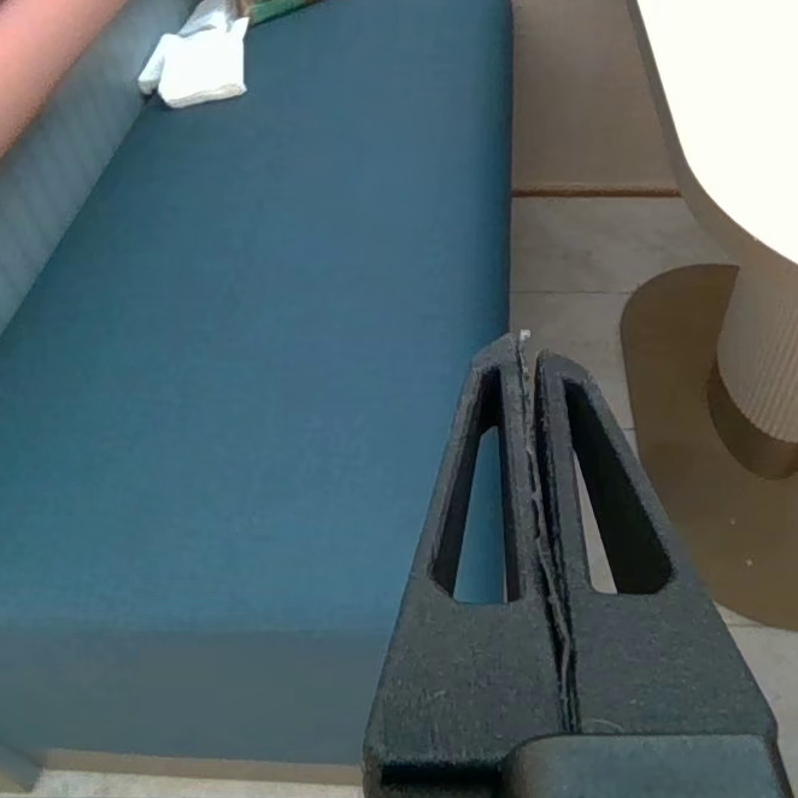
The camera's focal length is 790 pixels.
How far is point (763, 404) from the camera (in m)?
1.06
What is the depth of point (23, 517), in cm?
58.4
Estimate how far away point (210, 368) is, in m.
0.69
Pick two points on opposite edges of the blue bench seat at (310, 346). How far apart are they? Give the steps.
Real size ≈ 110.1 cm
Opposite edges: (46, 761), (510, 33)
Apparent size = sqrt((510 - 46)^2 + (761 - 33)^2) = 863 px
